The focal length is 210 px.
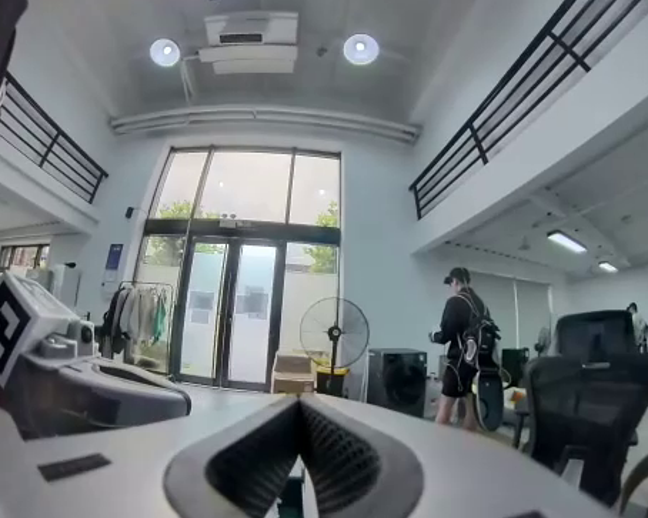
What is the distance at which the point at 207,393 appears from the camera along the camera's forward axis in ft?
8.030

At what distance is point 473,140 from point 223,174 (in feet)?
13.608

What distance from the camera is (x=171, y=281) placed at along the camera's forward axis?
305.9 cm

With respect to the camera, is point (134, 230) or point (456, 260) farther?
point (456, 260)

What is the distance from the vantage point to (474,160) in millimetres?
2471

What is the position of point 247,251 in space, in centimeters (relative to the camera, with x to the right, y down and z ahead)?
(-126.2, -13.5, 345.1)

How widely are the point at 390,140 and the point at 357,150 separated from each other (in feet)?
2.717

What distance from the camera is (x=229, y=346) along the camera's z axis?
2.961 meters

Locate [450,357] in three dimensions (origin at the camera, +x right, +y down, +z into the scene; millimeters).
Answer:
(1072, 787, 1574)

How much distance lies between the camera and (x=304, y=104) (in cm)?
397.6

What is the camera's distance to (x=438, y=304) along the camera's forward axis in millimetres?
3464

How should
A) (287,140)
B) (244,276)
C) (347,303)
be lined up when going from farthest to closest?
(287,140)
(244,276)
(347,303)

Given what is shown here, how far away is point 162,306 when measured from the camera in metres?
2.557

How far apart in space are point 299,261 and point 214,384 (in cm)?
242.2

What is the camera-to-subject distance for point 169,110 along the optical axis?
10.342 ft

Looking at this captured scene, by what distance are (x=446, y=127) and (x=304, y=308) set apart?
3795mm

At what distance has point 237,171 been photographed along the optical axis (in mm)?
3906

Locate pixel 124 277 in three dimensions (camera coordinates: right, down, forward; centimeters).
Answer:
(-321.2, 21.5, 265.4)

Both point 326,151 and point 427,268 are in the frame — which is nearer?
point 427,268

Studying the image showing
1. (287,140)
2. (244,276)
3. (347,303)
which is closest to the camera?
(347,303)

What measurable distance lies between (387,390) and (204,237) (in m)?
3.576

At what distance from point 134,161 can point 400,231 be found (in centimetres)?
526.4
